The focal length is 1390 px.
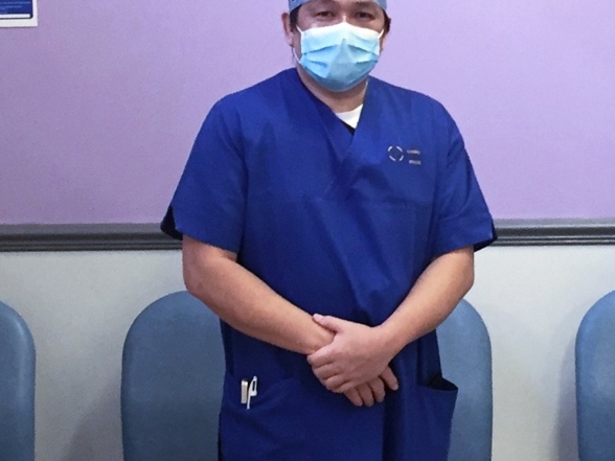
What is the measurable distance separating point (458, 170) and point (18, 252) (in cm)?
118

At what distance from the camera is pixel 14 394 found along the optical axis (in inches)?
110

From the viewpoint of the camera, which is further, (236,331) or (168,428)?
(168,428)

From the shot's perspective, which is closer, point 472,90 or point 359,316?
point 359,316

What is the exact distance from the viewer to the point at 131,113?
118 inches

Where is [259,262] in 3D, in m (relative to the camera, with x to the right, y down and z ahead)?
(-0.07, 0.05, 2.14)

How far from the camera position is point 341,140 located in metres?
2.12

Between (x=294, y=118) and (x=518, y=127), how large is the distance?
3.26 feet

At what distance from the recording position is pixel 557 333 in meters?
3.07

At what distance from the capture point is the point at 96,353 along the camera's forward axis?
10.00 ft

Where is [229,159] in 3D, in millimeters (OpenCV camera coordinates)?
(-120, -110, 2134)

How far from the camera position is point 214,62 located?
299 centimetres

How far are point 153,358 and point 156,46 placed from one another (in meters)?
0.67

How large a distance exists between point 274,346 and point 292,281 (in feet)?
0.34

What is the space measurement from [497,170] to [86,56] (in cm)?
92

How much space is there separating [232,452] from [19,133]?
44.7 inches

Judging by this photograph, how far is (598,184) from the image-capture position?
3042 millimetres

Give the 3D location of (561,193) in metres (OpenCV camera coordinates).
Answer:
(0.55, -0.08, 3.04)

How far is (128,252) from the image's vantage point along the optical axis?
3.01 metres

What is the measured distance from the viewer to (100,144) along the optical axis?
2997mm
